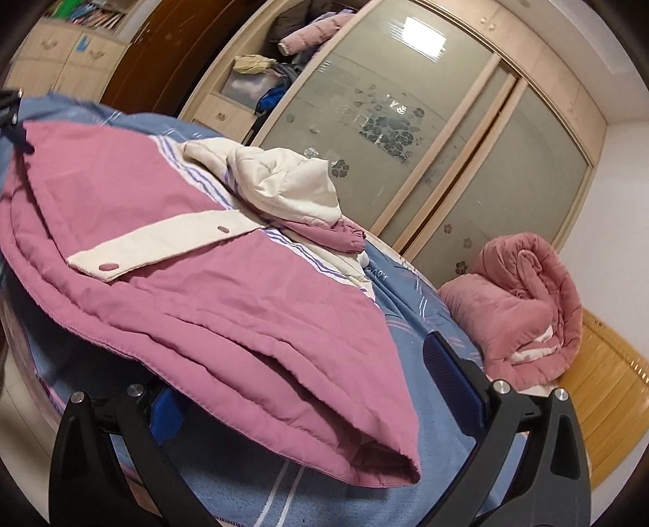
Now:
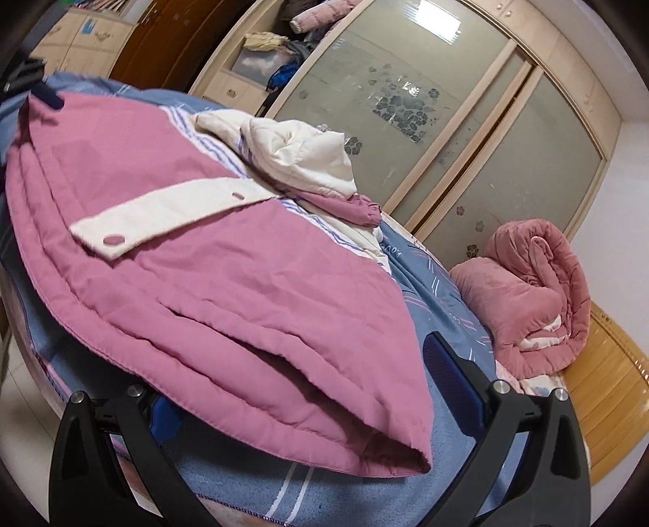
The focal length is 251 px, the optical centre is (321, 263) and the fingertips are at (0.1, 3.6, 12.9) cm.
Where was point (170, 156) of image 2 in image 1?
[159, 189]
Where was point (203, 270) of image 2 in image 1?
[194, 294]
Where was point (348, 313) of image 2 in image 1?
[332, 335]
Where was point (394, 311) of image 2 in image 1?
[376, 334]
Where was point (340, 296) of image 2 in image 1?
[323, 321]
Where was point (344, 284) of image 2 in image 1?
[326, 311]
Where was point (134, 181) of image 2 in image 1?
[126, 215]
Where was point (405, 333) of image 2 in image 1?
[388, 354]
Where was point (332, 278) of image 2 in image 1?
[315, 306]
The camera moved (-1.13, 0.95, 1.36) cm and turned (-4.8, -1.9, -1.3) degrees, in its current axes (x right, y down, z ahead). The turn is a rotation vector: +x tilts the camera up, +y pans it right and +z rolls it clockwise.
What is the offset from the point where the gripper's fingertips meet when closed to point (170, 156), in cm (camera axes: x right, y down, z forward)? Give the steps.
Match in image 1: (159, 189)
Lens distortion: too large to triangulate
Depth ≈ 22.0 cm
Right of the camera ≈ -16.6 cm
Down from the camera ≈ -11.8 cm
From the fingertips = (right, down, depth) - fingertips = (-16.6, -11.8, 22.0) - (0.1, 3.6, 12.9) = (-16.7, -15.4, 9.1) cm
Is that point where the fingertips would close? no
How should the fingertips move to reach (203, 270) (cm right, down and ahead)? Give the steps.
Match in image 1: (194, 294)
Lens distortion: too large to triangulate
Depth ≈ 14.9 cm
Right of the camera ≈ -7.6 cm
Down from the camera ≈ 0.4 cm
From the fingertips = (right, down, depth) - fingertips = (-7.6, 0.4, 14.9) - (0.1, 3.6, 12.9) = (-7.7, -3.2, 2.0) cm
Is that point where the fingertips would close? no
